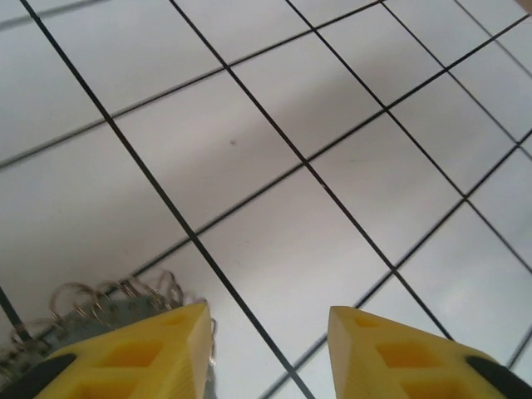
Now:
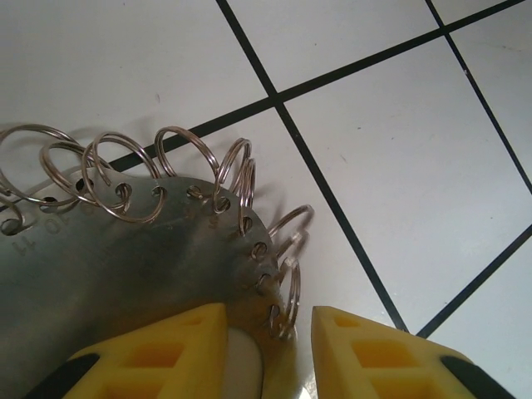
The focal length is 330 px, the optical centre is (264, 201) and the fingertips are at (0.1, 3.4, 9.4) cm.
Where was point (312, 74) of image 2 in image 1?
[215, 213]
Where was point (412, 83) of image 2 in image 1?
[284, 203]
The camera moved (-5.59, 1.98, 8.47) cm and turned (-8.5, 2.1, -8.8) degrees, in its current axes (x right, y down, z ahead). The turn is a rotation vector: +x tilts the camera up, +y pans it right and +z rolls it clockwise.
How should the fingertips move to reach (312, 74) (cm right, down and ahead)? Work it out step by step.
In image 1: (215, 213)
Lens distortion: small
Without the rotation = (215, 213) rotated by (8.5, -2.1, 8.8) degrees = (205, 155)
Disparity in x = 205 − 312 = -107 px
Pixels from centre = 205 − 264 = -59 px
Depth = (focal length × move right − pixels from centre × move ahead) / disparity = (330 × (-5.59) − (-59) × 8.47) / (-107) = (-1844.7 − (-499.73)) / (-107) = -1344.97 / (-107) = 12.6 cm
Right of the camera = (x − centre x) × depth / focal length = (312 − 264) × 12.6 / 330 = 1.8 cm
Down from the camera = (y − centre y) × depth / focal length = (74 − 201) × 12.6 / 330 = -4.8 cm
From the fingertips = (right, down, depth) − fingertips = (1.8, -4.8, 12.6) − (0.1, 3.4, 9.4) = (1.7, -8.2, 3.2) cm
Between the fingers? no
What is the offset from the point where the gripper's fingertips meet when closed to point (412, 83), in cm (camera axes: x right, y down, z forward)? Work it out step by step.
In image 1: (284, 203)
Lens distortion: small
Without the rotation = (284, 203) rotated by (8.5, -2.1, 8.8) degrees = (275, 156)
Disparity in x = 275 − 412 = -137 px
Pixels from centre = 275 − 264 = 11 px
Depth = (focal length × move right − pixels from centre × move ahead) / disparity = (330 × (-5.59) − 11 × 8.47) / (-137) = (-1844.7 − 93.17) / (-137) = -1937.87 / (-137) = 14.1 cm
Right of the camera = (x − centre x) × depth / focal length = (412 − 264) × 14.1 / 330 = 6.3 cm
Down from the camera = (y − centre y) × depth / focal length = (83 − 201) × 14.1 / 330 = -5.0 cm
From the fingertips = (right, down, depth) − fingertips = (6.3, -5.0, 14.1) − (0.1, 3.4, 9.4) = (6.2, -8.4, 4.7) cm
Between the fingers? no
